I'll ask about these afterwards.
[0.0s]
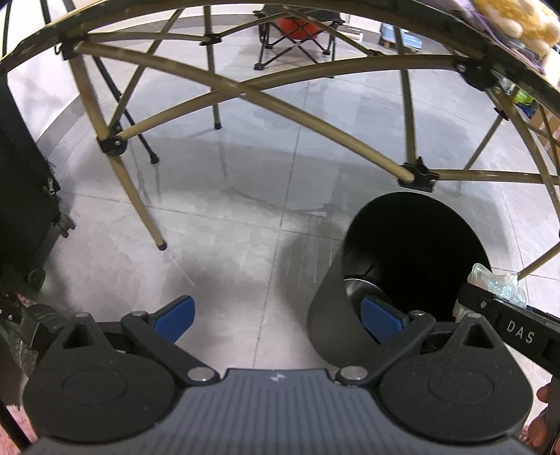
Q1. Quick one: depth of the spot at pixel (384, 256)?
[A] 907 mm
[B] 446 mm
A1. [B]

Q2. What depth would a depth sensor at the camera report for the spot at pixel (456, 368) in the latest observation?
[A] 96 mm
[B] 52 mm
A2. [B]

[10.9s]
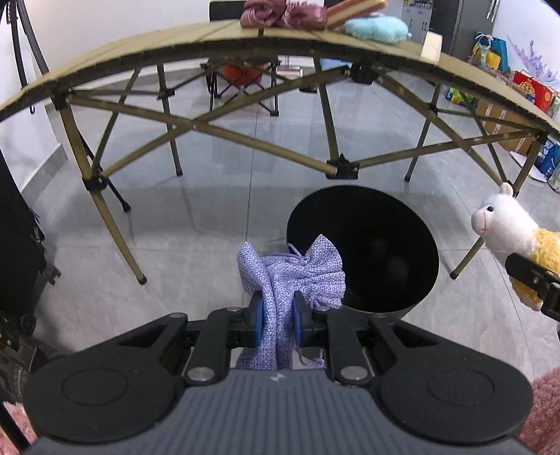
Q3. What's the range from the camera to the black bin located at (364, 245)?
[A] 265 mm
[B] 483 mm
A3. [B]

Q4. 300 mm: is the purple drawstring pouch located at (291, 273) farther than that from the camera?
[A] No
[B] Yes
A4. [A]

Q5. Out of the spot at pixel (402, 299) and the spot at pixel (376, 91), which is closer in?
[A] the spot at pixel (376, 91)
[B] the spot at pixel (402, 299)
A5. [B]

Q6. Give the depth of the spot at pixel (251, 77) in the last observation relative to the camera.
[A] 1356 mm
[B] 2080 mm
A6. [A]

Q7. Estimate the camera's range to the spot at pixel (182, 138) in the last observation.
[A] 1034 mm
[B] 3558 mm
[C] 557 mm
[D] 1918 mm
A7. [A]

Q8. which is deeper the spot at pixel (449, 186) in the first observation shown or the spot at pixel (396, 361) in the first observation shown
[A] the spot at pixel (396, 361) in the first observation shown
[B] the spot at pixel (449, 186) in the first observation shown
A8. [B]

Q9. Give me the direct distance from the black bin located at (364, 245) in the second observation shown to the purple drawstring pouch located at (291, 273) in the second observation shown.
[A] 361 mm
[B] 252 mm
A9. [A]

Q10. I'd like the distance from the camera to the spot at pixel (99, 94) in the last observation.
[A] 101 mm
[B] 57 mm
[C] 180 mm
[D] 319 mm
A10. [D]

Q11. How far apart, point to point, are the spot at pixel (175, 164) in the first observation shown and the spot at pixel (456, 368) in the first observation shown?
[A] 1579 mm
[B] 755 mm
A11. [B]

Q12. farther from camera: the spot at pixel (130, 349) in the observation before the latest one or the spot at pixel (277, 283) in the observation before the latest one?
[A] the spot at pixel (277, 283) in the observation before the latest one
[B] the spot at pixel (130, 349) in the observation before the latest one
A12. [A]

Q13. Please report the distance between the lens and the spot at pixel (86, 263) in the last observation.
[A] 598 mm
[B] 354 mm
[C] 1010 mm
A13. [A]

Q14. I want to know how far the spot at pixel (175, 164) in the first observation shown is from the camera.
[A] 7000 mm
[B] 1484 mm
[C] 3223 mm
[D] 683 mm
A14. [D]

